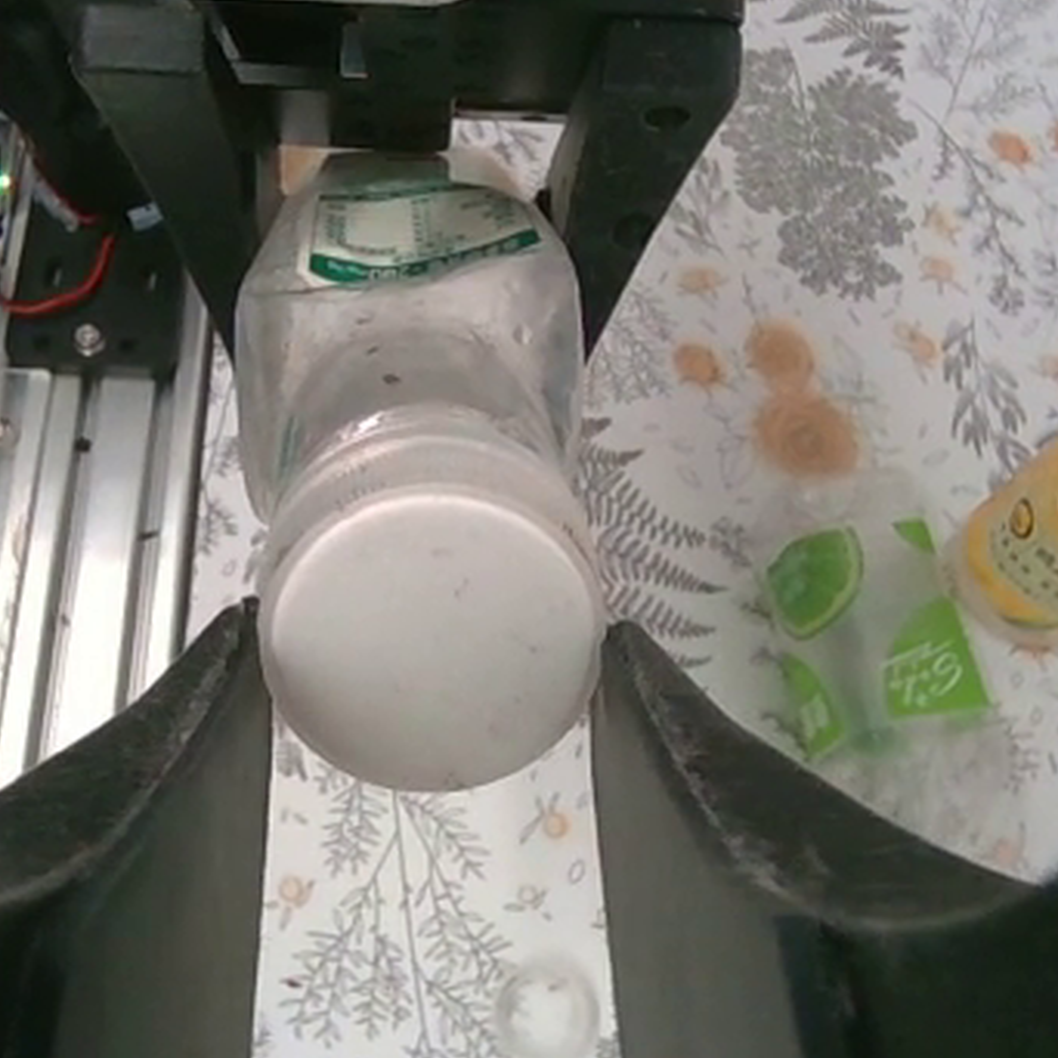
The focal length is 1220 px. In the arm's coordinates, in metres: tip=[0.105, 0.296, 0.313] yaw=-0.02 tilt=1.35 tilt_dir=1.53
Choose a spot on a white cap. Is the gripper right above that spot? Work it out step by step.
White cap: at (422, 617)
Where the gripper would land: (440, 643)
Offset right in the image ≈ -0.003 m
Offset up in the image ≈ -0.002 m
Image right, in the arm's axes = (cos(yaw), sin(yaw)) = (cos(-0.02), sin(-0.02)) = (1.000, -0.020)
Image up, in the arm's axes = (-sin(yaw), cos(yaw)) = (0.020, 1.000)
Move = offset right × image right + offset up × image up = -0.003 × (1.000, -0.020) + (-0.002) × (0.020, 1.000) = (-0.003, -0.002) m
Target = tip + move = (0.105, 0.296) + (-0.003, -0.002) = (0.102, 0.294) m
Distance to move = √((-0.003)² + (-0.002)²) = 0.004 m
Lined up (within 0.02 m)? 0.004 < 0.02, so yes
